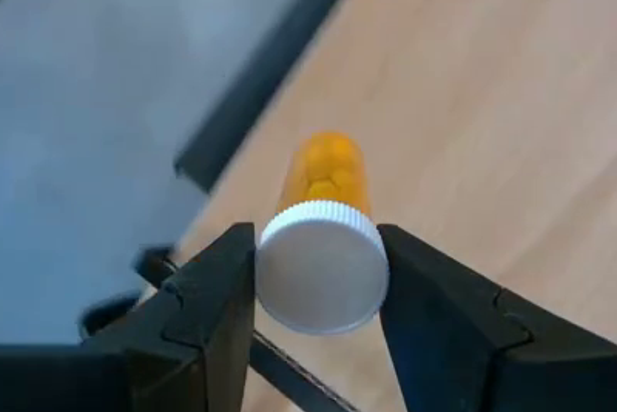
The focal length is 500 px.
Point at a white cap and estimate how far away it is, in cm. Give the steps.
Pixel: (321, 267)
Edge pixels: (322, 201), (322, 334)
Size in pixels = 334 - 201 = 133 px
True size ≈ 2.5 cm
Depth = focal length × true size / size in pixels = 500 × 2.5 / 133 = 9.4 cm
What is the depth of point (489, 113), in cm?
22.2
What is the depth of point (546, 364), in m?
0.051
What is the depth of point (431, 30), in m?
0.232
